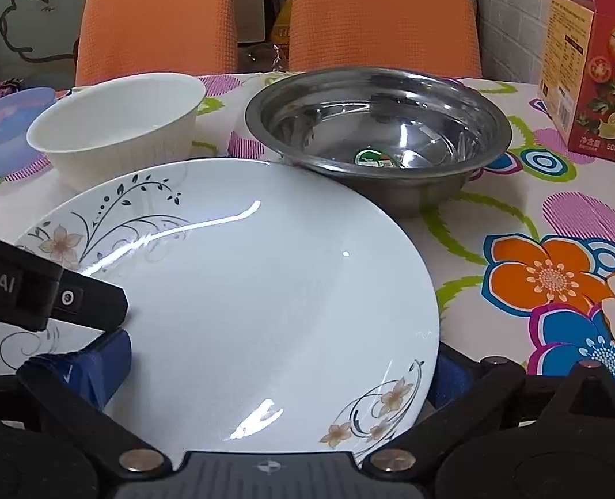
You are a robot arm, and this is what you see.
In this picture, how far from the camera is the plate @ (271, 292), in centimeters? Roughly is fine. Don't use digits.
eighteen centimetres

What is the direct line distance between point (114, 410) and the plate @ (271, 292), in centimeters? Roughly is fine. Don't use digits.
eight centimetres

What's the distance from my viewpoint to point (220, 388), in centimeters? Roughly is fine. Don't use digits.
fifteen centimetres

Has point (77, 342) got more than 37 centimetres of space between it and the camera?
no

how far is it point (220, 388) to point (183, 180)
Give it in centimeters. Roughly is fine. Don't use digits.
eleven centimetres

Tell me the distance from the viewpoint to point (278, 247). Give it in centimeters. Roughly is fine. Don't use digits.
nineteen centimetres

